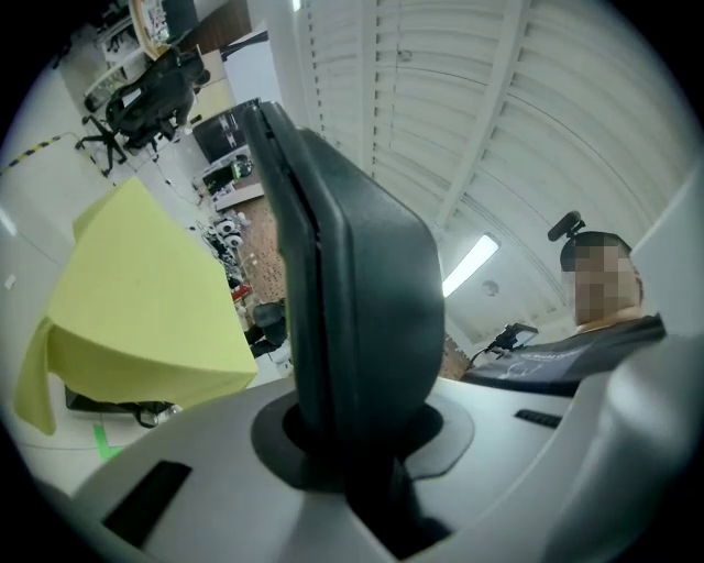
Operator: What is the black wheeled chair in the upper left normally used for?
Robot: Sitting at a desk.
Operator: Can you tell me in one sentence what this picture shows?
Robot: A fisheye view from a gripper shows a dark gripper part in the middle, a yellow cloth-like covering on the left, and a person on the right in a cluttered indoor workspace.
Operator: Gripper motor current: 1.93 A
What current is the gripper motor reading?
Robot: The gripper motor current reads 1.93 A.
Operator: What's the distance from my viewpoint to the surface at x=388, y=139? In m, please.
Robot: 1.78 m
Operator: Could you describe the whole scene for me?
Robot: This looks like an indoor workspace with a white ribbed ceiling and a bright strip light, seen through a wide fisheye lens and tilted at an angle. A dark gripper part stands in the centre, with a draped yellow shape to its left and a person in a dark shirt to its right. Chairs and assorted equipment fill the background.
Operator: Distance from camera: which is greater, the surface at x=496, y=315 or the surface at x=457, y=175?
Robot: The surface at x=496, y=315
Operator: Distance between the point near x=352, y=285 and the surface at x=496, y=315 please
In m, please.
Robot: 2.83 m
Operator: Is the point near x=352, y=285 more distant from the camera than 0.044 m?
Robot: Yes
